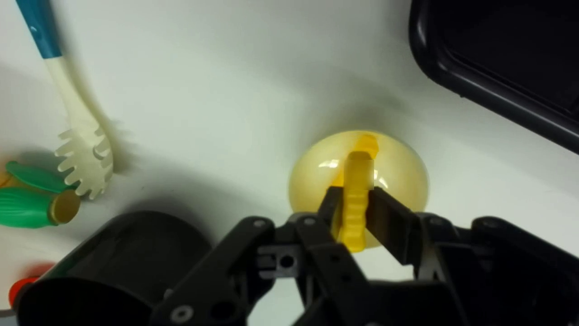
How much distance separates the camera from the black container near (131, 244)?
224 mm

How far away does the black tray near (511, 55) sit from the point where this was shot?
185 mm

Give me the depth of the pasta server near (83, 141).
236 mm

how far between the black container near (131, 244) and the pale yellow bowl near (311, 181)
129 mm

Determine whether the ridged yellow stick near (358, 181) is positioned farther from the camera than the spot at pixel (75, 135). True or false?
false

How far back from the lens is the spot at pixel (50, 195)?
236 mm

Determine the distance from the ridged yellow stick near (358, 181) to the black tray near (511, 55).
117 mm

